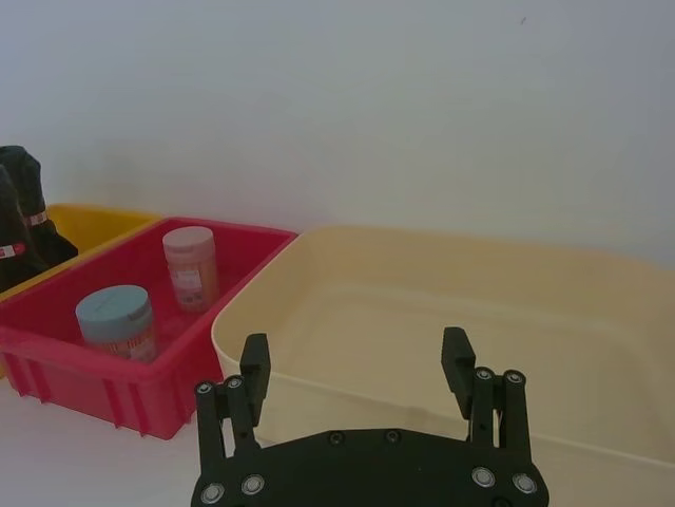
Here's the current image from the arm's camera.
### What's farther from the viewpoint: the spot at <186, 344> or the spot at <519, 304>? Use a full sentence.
Between the spot at <186, 344> and the spot at <519, 304>, the more distant from the lens is the spot at <519, 304>.

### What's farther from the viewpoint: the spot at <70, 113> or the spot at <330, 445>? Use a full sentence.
Between the spot at <70, 113> and the spot at <330, 445>, the more distant from the lens is the spot at <70, 113>.

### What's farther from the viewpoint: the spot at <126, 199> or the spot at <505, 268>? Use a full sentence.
Between the spot at <126, 199> and the spot at <505, 268>, the more distant from the lens is the spot at <126, 199>.

